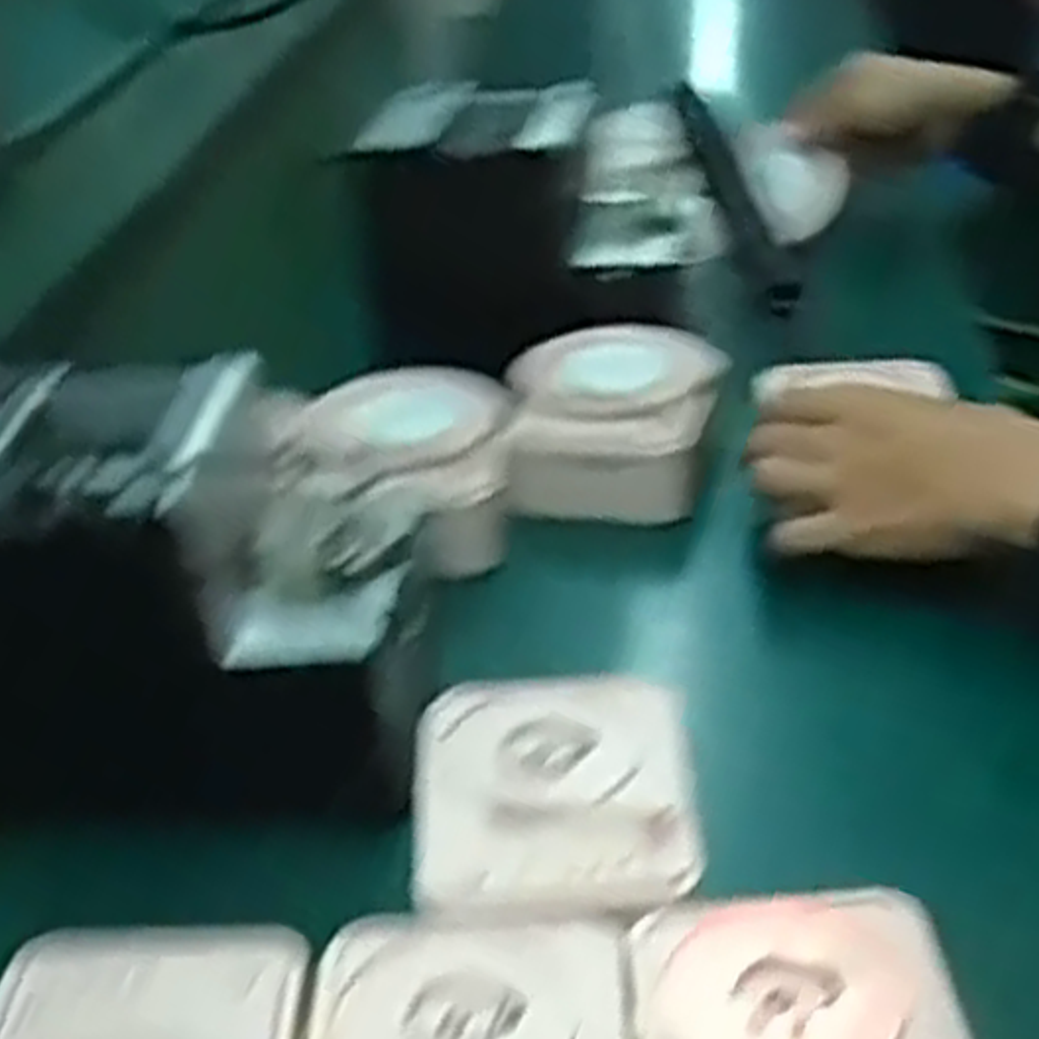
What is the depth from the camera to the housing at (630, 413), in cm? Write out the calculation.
Opposite edges: (506, 376), (725, 376)
Actual span parallel to the image plane ≈ 11.9 cm
Apparent span = 725 − 506 = 219 px
Focal length ≈ 1470 px
Depth = focal length × actual span / apparent span = 1470 × 11.9 / 219 = 79.9 cm
